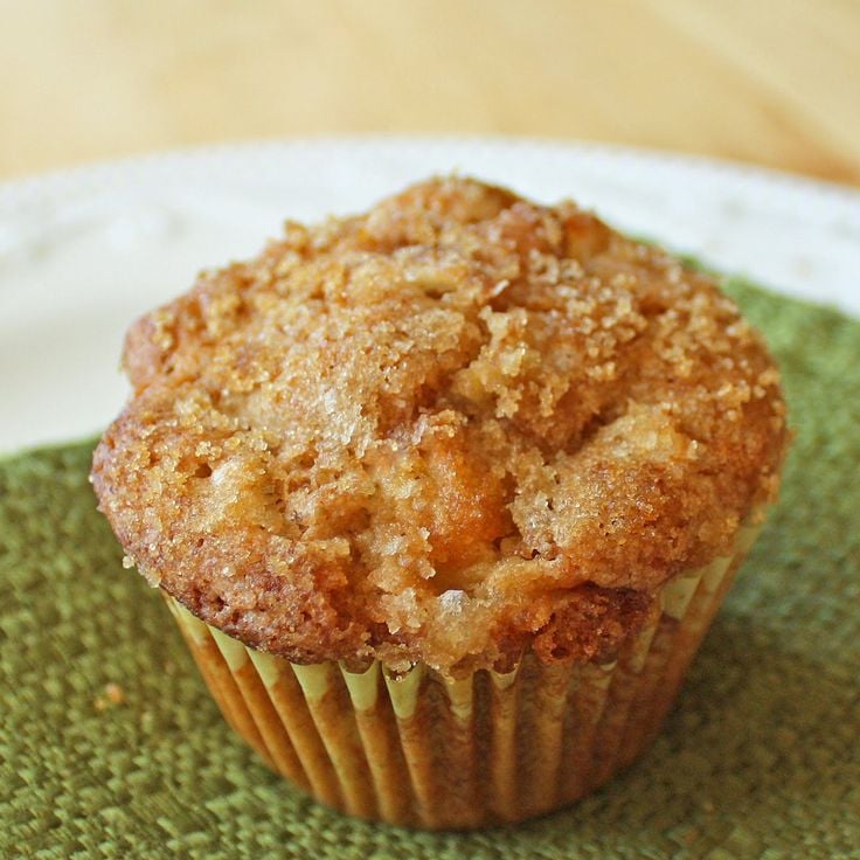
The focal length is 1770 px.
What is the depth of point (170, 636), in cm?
24.4
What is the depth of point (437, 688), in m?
0.202
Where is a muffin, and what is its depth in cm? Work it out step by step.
Pixel: (443, 494)
Endpoints: (139, 569), (784, 415)
Size in pixels = sqrt((784 - 139)^2 + (569 - 415)^2) = 663 px
Real size ≈ 7.7 cm
Depth = focal length * real size / size in pixels = 1770 * 7.7 / 663 = 20.6 cm
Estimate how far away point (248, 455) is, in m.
0.200
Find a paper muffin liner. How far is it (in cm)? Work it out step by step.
Pixel: (462, 722)
Endpoints: (242, 736), (677, 689)
Size in pixels = sqrt((677 - 242)^2 + (736 - 689)^2) = 438 px
Real size ≈ 5.3 cm
Depth = focal length * real size / size in pixels = 1770 * 5.3 / 438 = 21.4 cm
